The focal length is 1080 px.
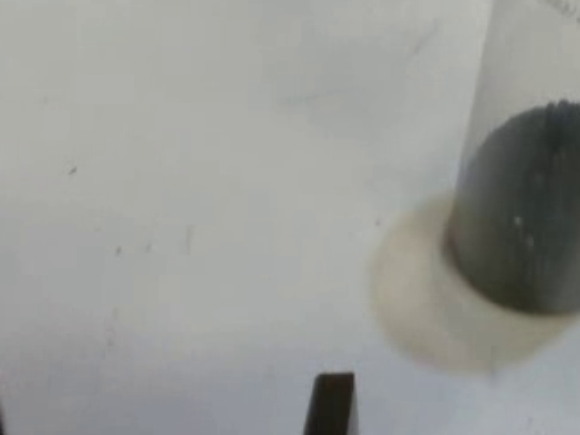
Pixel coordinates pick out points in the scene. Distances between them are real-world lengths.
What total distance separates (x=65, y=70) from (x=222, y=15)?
0.065m

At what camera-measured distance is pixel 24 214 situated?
39.3cm

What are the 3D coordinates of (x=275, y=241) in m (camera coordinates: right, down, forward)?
(-0.005, 0.009, 0.385)

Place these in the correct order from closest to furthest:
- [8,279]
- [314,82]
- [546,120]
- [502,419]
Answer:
[546,120] < [502,419] < [8,279] < [314,82]

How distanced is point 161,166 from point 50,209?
0.136 ft

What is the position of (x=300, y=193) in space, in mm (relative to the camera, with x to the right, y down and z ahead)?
(4, -9, 395)

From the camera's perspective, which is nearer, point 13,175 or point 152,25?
point 13,175

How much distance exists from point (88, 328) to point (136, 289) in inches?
0.81

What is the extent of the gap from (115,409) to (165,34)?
0.511ft

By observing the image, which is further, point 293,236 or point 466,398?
point 293,236

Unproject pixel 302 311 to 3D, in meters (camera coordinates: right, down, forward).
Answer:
(0.004, 0.032, 0.371)

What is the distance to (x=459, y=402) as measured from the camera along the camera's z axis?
1.156 ft

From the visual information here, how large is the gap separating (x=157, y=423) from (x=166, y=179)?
0.306ft

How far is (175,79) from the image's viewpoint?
1.386 ft

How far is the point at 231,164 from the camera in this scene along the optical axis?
15.83 inches

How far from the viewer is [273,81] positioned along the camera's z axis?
0.421 meters

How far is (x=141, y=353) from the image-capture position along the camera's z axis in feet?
1.196

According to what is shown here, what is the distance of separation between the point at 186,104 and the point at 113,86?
29mm

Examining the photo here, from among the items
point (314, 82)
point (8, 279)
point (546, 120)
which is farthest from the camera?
point (314, 82)

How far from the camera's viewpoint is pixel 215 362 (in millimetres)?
362

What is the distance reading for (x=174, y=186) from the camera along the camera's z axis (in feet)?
1.305

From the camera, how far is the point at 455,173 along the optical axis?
397 mm

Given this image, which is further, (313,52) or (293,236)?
(313,52)
